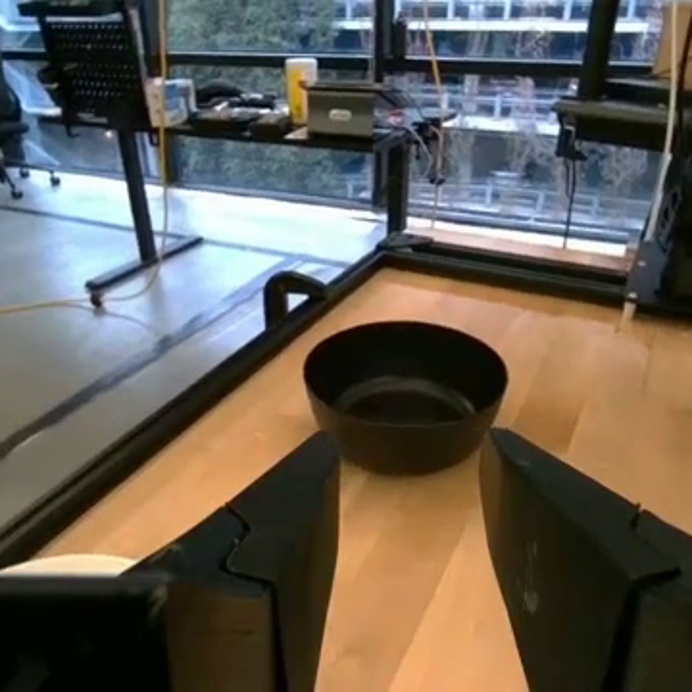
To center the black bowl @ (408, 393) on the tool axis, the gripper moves 3.3 cm right and 16.6 cm down.
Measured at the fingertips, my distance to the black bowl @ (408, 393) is 44.2 cm.
